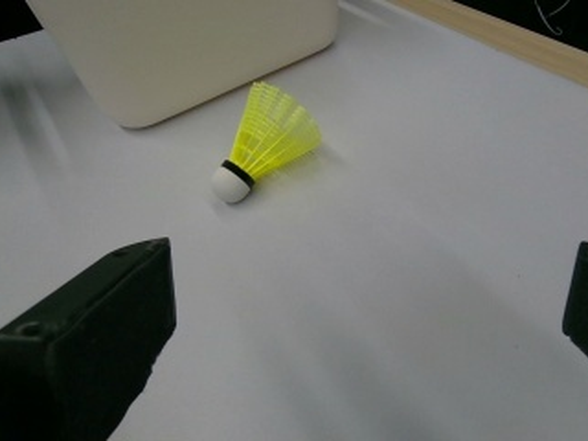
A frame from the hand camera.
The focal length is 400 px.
(1) Where in the image can you see the shuttlecock?
Solution: [263, 142]
(2) Please tell me the depth of the spot at pixel [392, 234] as seen from the camera.
Solution: 25.7 centimeters.
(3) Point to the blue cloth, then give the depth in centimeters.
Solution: I can't tell, because I don't see any blue cloth.
